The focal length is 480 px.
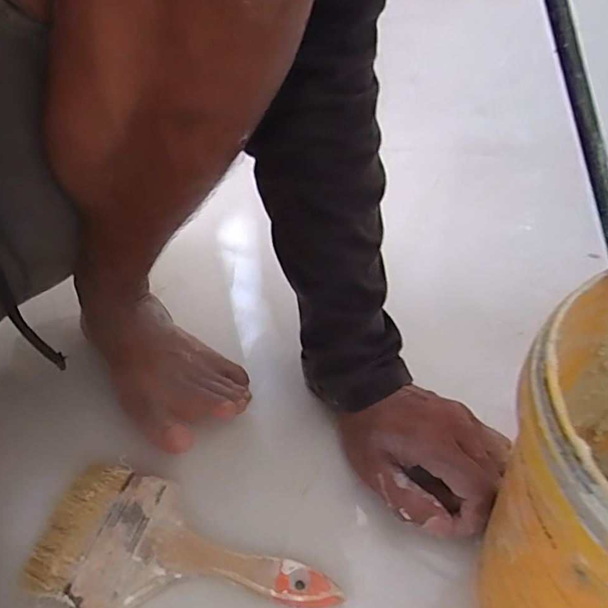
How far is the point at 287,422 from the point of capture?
406 mm

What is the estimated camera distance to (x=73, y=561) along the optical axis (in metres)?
0.289

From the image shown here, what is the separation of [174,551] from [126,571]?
33mm

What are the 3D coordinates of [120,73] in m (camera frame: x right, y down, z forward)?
(-0.077, -0.094, 0.207)

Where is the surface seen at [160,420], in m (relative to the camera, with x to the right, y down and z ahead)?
(-0.115, 0.094, 0.361)

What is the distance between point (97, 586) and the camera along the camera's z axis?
0.918 ft

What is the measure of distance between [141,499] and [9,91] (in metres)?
0.263

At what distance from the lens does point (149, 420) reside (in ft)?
1.209

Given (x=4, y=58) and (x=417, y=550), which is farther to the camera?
(x=417, y=550)

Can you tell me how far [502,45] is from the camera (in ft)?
2.973

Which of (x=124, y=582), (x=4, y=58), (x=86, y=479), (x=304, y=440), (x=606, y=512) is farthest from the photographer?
(x=304, y=440)

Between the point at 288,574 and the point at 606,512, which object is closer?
the point at 606,512

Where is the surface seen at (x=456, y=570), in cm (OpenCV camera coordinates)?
(9.2, 16.5, 28.7)

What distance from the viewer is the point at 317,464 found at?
36.4 centimetres

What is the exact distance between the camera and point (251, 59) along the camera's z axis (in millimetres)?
200

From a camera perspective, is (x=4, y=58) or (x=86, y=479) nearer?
(x=4, y=58)

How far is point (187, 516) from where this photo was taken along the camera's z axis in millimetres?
322

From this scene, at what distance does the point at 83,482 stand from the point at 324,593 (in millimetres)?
193

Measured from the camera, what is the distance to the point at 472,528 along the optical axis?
29.6 cm

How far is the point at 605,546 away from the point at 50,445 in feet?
1.374

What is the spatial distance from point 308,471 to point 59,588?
0.616 feet

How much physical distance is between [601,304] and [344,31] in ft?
0.666

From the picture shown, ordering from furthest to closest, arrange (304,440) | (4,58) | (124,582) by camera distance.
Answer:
(304,440)
(124,582)
(4,58)
